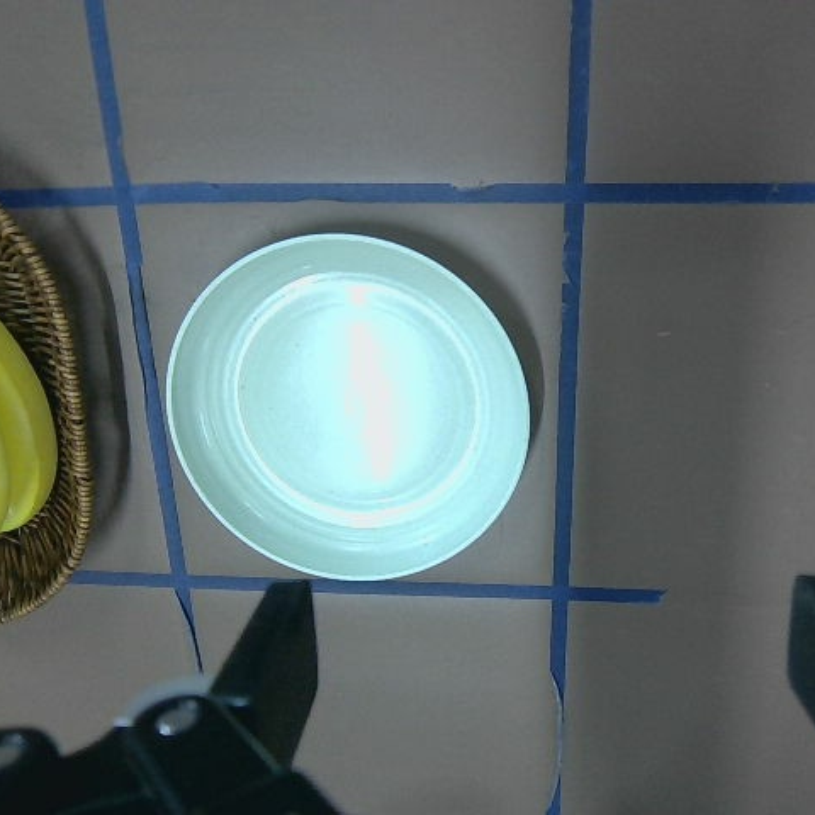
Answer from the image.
the plate seen at column 350, row 403 observed depth - 17 in.
width across the plate seen at column 350, row 403 - 8 in.
